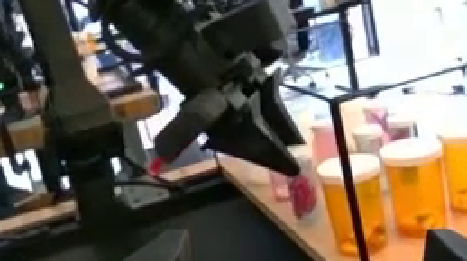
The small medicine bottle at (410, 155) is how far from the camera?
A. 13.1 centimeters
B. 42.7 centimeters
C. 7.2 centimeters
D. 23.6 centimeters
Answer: B. 42.7 centimeters
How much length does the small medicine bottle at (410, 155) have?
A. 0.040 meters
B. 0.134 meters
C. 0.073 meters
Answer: C. 0.073 meters
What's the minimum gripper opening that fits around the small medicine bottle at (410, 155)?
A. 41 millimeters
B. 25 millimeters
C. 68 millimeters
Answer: A. 41 millimeters
